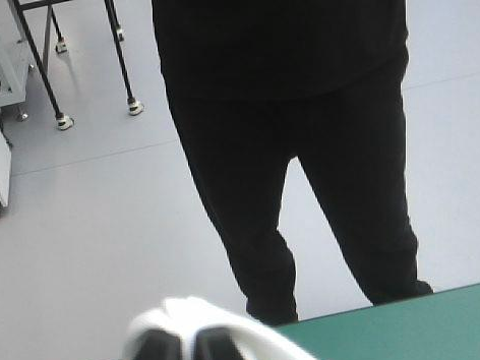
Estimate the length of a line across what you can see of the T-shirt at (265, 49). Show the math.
Real size ≈ 37.0 cm
Endpoints: (159, 49), (401, 49)
Size in the image = 401 − 159 = 242 px
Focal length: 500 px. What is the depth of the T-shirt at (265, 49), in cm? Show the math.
Distance = focal length × real size ÷ size in the image = 500 × 37.0 ÷ 242 = 76.4 cm
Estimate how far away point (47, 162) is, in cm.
247.3
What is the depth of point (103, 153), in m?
2.467
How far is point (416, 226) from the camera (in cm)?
171.4
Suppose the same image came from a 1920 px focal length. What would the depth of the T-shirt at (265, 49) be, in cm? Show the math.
Distance = focal length × real size ÷ size in the image = 1920 × 37.0 ÷ 242 = 293.6 cm
